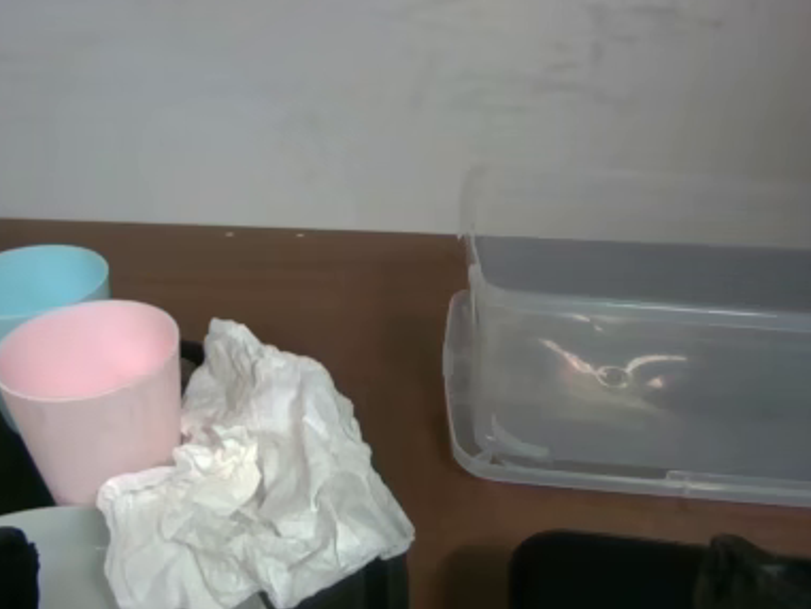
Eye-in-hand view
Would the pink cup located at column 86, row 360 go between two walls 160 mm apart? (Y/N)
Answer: Y
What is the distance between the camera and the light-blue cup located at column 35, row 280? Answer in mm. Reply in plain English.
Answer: Roughly 374 mm from the viewpoint.
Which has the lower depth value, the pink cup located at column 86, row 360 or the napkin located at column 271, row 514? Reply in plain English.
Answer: The napkin is closest.
